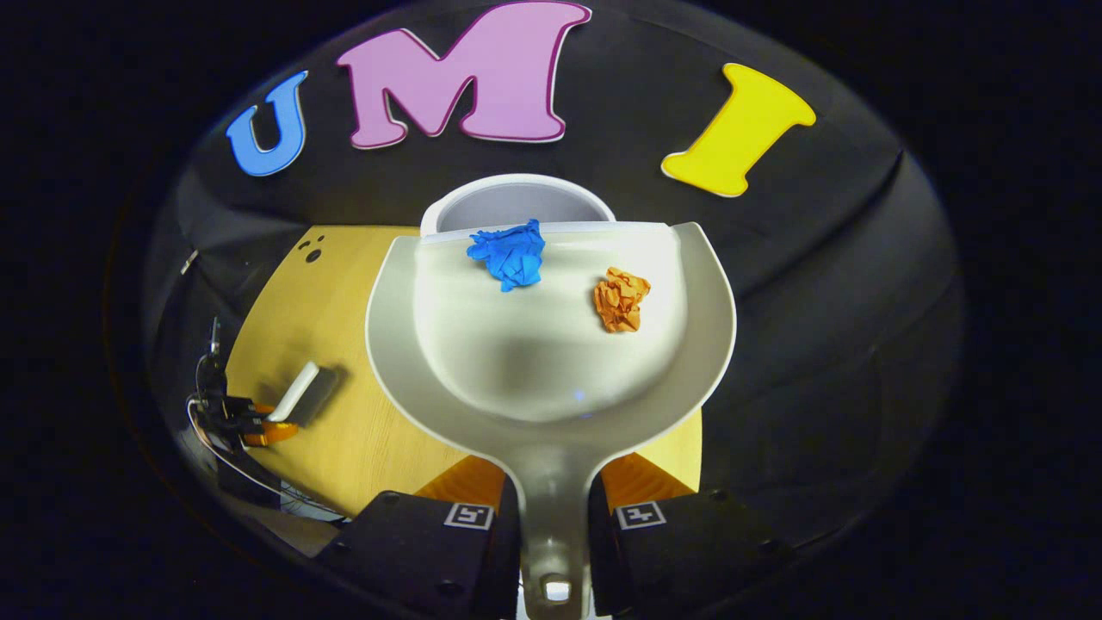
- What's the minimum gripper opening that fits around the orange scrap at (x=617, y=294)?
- Looks like 2.9 cm.
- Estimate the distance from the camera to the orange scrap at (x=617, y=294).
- It's 16.1 cm away.
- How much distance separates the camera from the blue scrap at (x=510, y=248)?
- It's roughly 16.8 cm from the lens.
